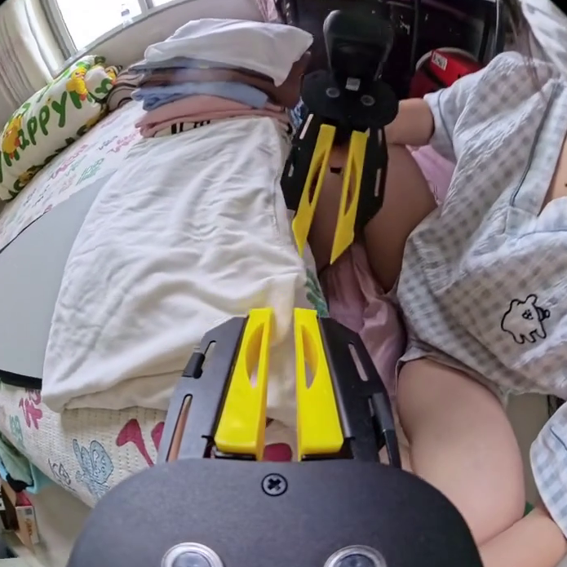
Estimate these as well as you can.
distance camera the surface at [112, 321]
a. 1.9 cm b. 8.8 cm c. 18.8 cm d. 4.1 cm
c. 18.8 cm
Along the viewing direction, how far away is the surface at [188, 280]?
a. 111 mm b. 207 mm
b. 207 mm
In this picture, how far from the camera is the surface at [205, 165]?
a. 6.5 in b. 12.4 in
b. 12.4 in
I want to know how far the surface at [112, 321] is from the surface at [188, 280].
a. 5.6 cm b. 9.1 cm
b. 9.1 cm
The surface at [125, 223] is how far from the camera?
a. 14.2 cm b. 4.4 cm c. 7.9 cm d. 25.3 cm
d. 25.3 cm
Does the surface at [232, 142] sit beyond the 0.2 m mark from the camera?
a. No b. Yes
b. Yes
